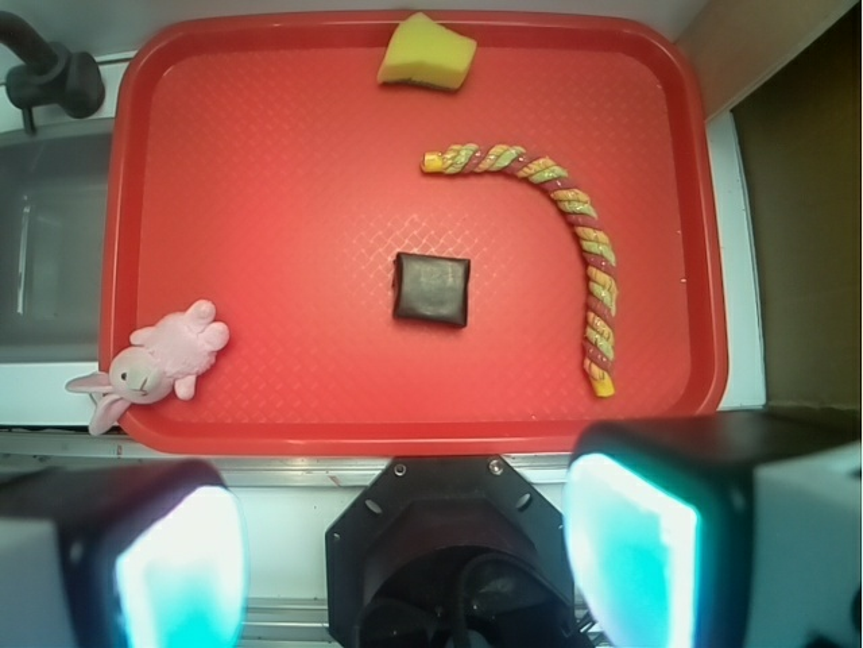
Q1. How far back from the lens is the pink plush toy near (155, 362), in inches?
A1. Around 10.1 in.

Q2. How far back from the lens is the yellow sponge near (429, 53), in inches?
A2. Around 11.4 in.

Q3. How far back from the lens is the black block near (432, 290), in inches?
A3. Around 10.6 in.

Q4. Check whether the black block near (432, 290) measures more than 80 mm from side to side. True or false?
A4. False.

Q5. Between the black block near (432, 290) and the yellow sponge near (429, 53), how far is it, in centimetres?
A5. Around 16.2 cm.

